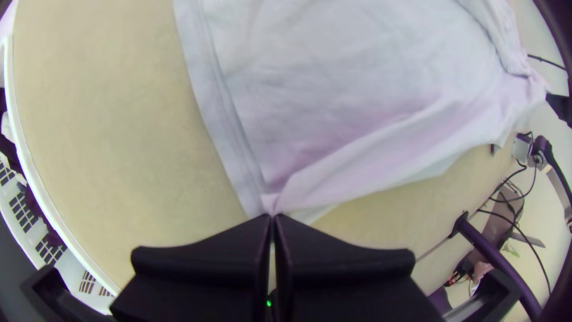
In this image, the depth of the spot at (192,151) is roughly 15.2 centimeters.
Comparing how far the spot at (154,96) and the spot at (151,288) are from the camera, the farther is the spot at (154,96).
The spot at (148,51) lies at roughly 11.7 centimeters from the camera.
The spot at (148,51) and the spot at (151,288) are 15.4 centimeters apart.
